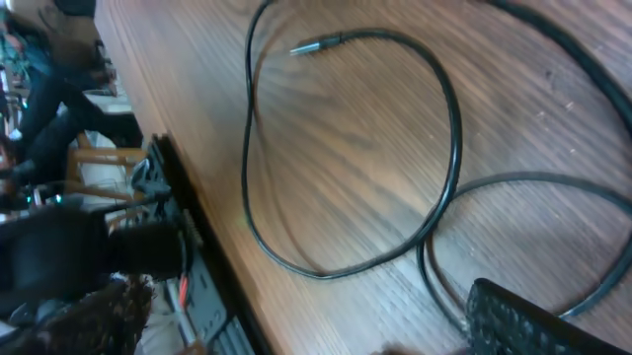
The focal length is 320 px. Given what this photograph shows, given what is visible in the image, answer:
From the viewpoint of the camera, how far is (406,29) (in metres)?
0.185

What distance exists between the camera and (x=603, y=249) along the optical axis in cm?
13.0

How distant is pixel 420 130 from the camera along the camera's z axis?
0.597ft

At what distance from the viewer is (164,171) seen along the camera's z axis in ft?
1.229

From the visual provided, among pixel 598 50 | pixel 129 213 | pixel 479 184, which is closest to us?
pixel 598 50

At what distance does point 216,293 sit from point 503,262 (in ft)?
0.804

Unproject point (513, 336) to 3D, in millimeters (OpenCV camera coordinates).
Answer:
(47, 38, 75)

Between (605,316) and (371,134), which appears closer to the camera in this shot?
(605,316)

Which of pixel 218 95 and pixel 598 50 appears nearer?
pixel 598 50

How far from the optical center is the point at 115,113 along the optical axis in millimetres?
1855

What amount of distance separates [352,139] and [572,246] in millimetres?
128

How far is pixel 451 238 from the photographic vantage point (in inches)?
6.79

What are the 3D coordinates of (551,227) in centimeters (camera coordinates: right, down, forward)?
(10.7, 2.3, 14.2)

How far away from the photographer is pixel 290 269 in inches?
10.37

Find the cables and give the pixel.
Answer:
(456, 129)

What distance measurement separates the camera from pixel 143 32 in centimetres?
46.1

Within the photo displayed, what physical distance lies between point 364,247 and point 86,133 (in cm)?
205.9

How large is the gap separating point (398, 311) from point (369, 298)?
0.021 meters
